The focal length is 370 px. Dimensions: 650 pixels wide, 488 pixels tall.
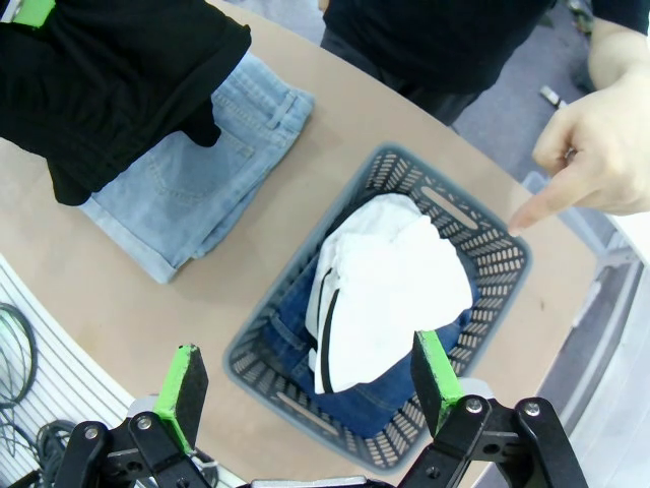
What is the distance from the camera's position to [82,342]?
1.487 ft

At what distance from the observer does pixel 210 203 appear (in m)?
0.468

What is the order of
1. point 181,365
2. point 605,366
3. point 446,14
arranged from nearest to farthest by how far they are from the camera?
point 181,365 → point 446,14 → point 605,366

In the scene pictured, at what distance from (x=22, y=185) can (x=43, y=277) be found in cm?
17.4

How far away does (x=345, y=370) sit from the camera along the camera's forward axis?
0.333 m

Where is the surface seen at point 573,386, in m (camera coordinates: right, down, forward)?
(1.175, 0.631, 1.381)

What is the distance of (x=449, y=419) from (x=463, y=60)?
0.628m

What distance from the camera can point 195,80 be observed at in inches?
9.27

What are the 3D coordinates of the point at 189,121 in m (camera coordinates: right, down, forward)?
(-0.166, -0.162, 0.414)

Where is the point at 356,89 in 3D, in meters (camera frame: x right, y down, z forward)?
(0.050, -0.250, 0.528)

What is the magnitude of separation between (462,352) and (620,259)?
0.719m

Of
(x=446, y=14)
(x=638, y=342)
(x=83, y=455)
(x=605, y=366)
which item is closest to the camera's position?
(x=83, y=455)

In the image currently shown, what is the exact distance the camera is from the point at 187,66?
225mm

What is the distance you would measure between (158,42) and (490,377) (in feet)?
1.820

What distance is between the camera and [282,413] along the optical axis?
34.2cm

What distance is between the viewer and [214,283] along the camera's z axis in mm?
478

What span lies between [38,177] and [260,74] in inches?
16.29

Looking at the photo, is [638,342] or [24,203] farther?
[638,342]

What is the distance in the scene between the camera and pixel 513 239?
0.382 m

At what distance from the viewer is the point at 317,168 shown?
507 mm

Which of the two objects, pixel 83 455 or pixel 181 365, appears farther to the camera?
pixel 181 365

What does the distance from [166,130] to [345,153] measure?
0.302 metres

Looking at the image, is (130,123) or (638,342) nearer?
(130,123)
